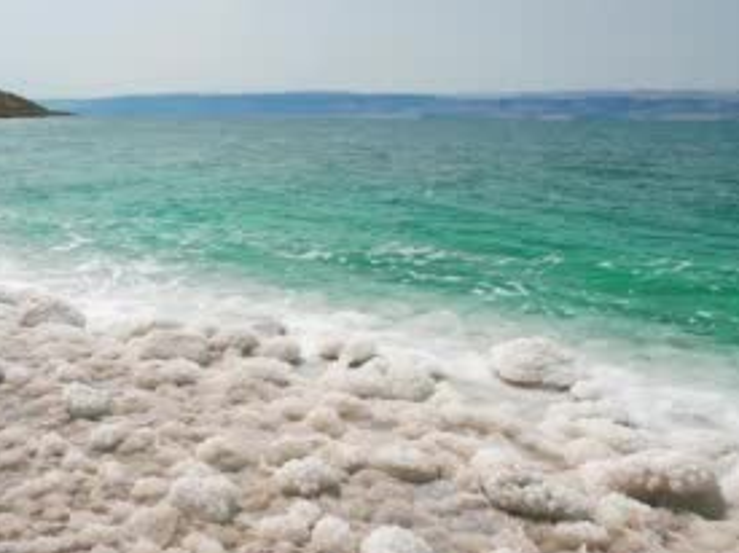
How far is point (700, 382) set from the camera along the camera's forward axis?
23.0 feet

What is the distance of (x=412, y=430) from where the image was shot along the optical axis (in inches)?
196

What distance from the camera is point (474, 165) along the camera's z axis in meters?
39.2

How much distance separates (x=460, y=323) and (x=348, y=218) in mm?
9466

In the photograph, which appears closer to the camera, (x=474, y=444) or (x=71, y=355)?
(x=474, y=444)

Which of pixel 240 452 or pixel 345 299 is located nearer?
pixel 240 452

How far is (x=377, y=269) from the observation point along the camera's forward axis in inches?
463

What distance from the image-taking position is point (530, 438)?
16.5 ft

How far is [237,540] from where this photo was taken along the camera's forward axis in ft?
11.3

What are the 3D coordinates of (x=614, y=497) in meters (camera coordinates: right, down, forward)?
(1.40, 1.30, 4.10)

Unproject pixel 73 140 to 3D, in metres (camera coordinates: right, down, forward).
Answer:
(-23.36, -10.62, 51.75)

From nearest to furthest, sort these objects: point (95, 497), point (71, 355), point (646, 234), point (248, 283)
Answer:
1. point (95, 497)
2. point (71, 355)
3. point (248, 283)
4. point (646, 234)

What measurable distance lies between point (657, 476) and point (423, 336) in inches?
159

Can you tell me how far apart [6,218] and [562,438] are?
14699 millimetres

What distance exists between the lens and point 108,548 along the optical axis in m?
3.21

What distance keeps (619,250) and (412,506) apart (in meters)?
11.4

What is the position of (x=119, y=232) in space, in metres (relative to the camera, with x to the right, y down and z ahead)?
(-5.47, -0.95, 14.31)

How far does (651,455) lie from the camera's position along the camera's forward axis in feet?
14.6

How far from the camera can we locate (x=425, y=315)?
9.07 m

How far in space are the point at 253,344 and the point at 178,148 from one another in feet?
156

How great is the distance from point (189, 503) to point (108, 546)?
51cm

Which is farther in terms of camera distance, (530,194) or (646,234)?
(530,194)

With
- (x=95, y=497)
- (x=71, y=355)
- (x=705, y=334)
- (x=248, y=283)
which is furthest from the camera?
(x=248, y=283)
